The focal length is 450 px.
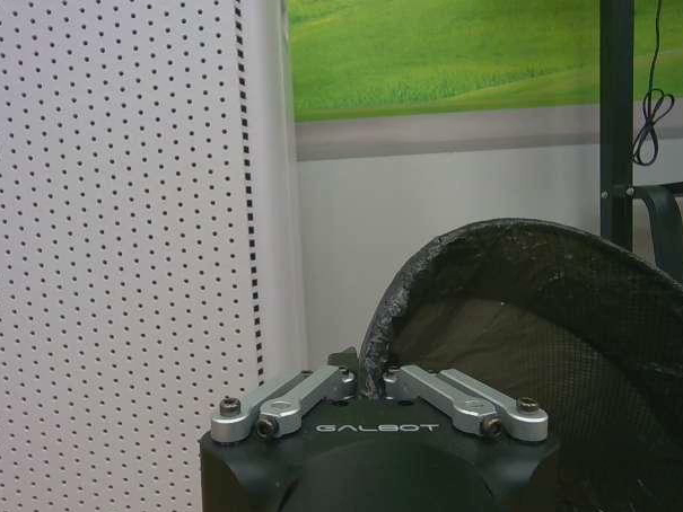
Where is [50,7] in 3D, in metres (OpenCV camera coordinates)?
(-0.294, -0.251, 0.445)

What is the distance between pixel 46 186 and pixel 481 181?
2.636ft

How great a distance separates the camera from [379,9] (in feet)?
3.113

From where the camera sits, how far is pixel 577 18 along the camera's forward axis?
0.940 metres

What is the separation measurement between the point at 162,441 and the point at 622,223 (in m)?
0.850

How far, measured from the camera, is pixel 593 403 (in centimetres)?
27.7

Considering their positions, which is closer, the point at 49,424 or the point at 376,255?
the point at 49,424

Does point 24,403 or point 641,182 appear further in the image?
point 641,182

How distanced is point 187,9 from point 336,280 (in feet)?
2.125

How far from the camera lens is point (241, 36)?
456mm

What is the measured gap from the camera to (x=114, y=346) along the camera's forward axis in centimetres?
47.1

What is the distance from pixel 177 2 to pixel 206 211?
211 mm

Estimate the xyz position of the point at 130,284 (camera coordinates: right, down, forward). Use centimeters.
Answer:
(-22.3, 3.1, 46.6)

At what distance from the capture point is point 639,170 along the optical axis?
96.4 cm

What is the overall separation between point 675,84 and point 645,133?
29.7cm

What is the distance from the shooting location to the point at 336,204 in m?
0.985

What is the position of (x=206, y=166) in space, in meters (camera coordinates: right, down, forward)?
(-0.140, -0.092, 0.457)

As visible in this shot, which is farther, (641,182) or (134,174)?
(641,182)

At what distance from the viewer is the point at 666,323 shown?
255 mm

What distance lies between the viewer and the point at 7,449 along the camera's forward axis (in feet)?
1.581

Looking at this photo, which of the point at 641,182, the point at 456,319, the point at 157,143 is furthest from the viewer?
the point at 641,182

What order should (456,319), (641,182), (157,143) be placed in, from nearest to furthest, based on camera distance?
(456,319), (157,143), (641,182)

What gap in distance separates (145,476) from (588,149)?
39.73 inches
